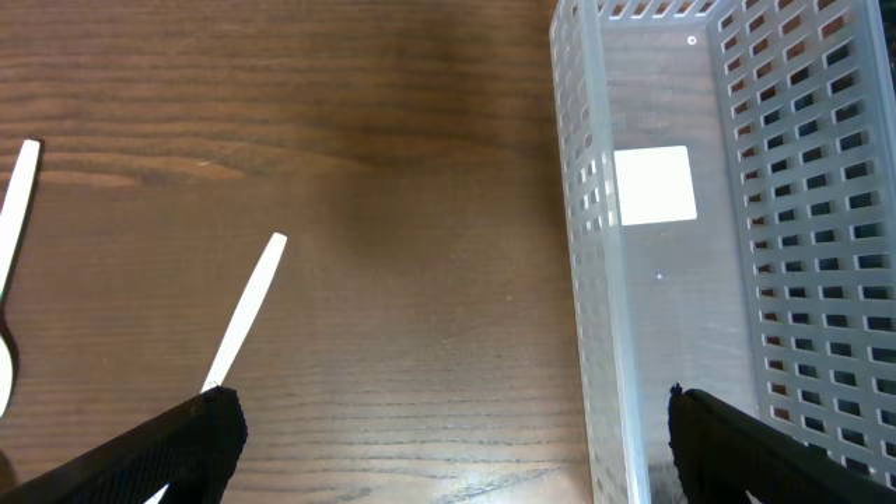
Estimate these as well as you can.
Left or right: where is the white spoon located at column 14, row 212 relative to the jaws?
left
Is the white spoon located at column 14, row 212 still farther away than 40 cm along the line the tool tip is pointing? Yes or no?
no
